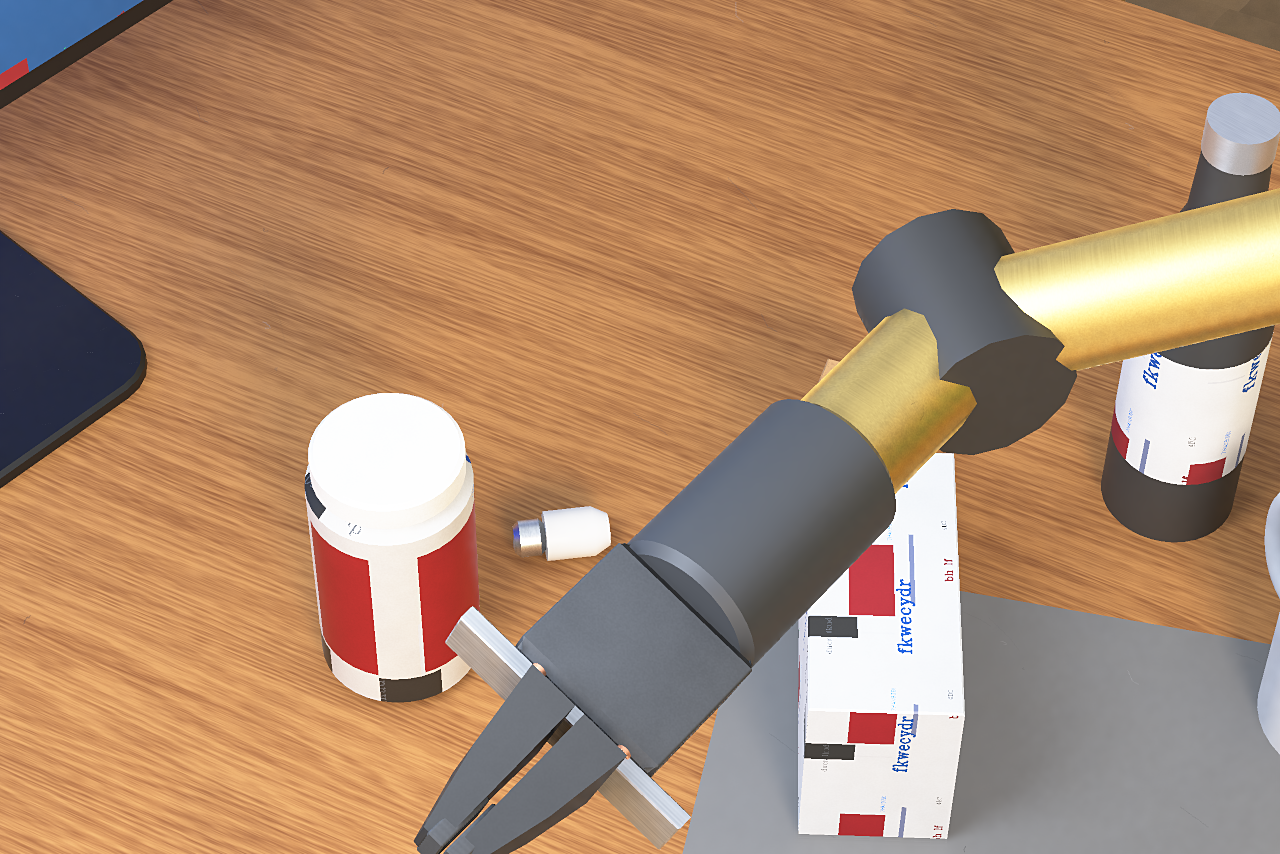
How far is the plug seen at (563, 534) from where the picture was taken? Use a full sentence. From the viewpoint of this photo, the plug seen at (563, 534) is 1.39 m away.
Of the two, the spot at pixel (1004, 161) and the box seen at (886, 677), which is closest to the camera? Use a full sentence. Looking at the spot at pixel (1004, 161) and the box seen at (886, 677), what sits nearer the lens is the box seen at (886, 677).
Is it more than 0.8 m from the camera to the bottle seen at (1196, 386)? yes
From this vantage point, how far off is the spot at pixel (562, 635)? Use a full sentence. The spot at pixel (562, 635) is at a depth of 0.92 m.
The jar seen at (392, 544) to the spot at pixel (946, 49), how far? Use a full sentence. distance from the jar seen at (392, 544) to the spot at pixel (946, 49) is roughly 0.51 m
